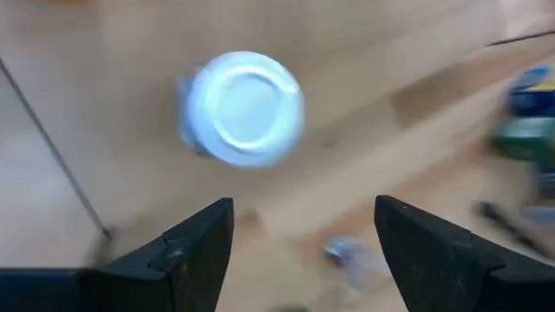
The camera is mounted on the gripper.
**Question:** Give an estimate of the distance between the white-capped jar at (243, 107) and the point at (175, 47). Answer in a sentence.
**Answer:** Taking depth into account, the white-capped jar at (243, 107) and the point at (175, 47) are 11.6 cm apart.

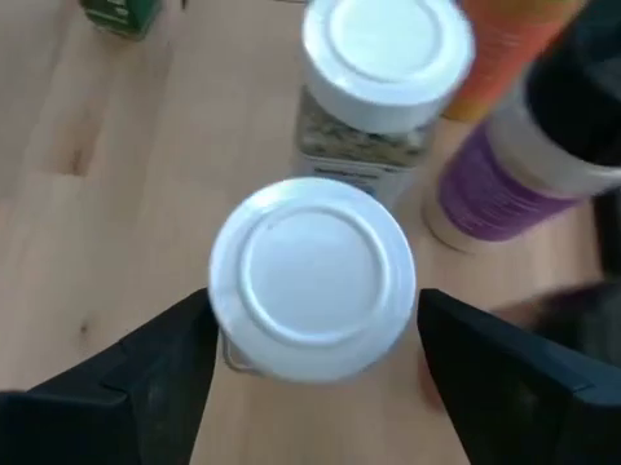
**Question:** Give an estimate of the distance between the point at (21, 371) and the point at (197, 103). Answer in a sentence.
**Answer:** Taking depth into account, the point at (21, 371) and the point at (197, 103) are 17.3 cm apart.

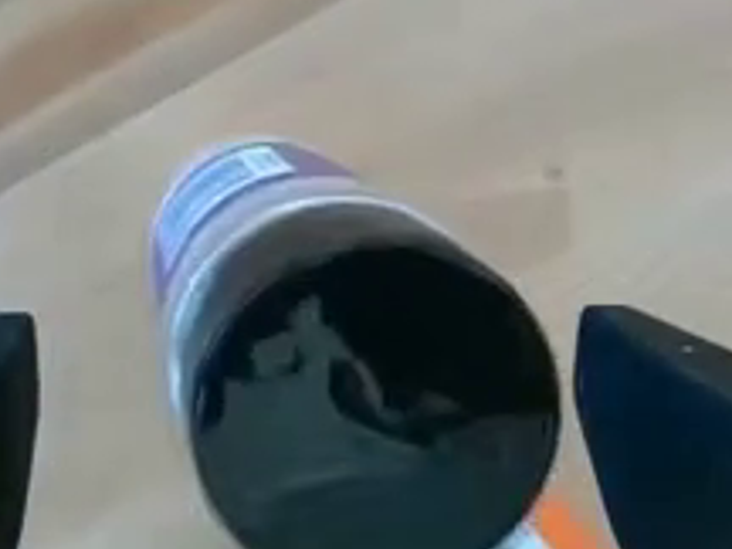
**Question:** Give an estimate of the distance between the black cap at (367, 391) and the point at (127, 279). Answer in a sentence.
**Answer:** Taking depth into account, the black cap at (367, 391) and the point at (127, 279) are 11.7 cm apart.

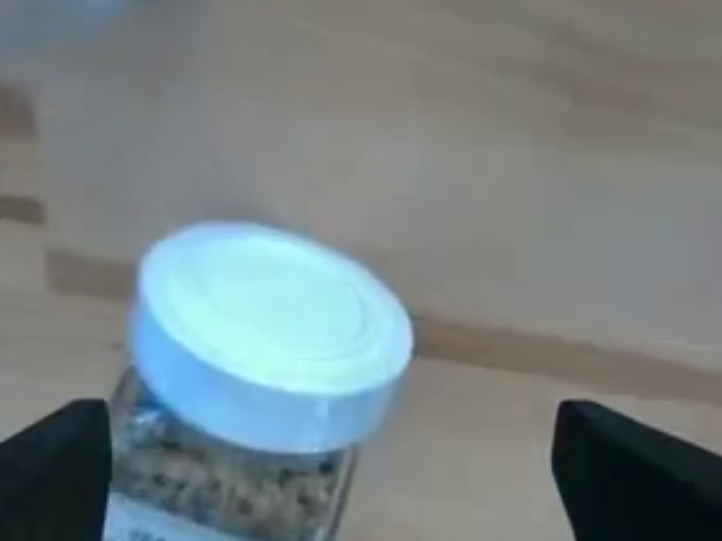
**Question:** Give an estimate of the distance between the point at (433, 415) and the point at (446, 379). Answer in a sentence.
**Answer:** Taking depth into account, the point at (433, 415) and the point at (446, 379) are 0.9 cm apart.

